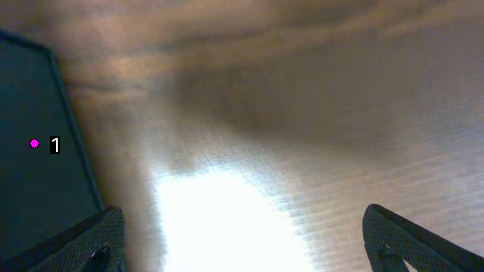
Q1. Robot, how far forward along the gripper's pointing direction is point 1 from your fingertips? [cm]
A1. 3.3

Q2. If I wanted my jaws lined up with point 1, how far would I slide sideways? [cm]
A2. left 10.0

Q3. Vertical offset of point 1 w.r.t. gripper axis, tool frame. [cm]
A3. up 1.8

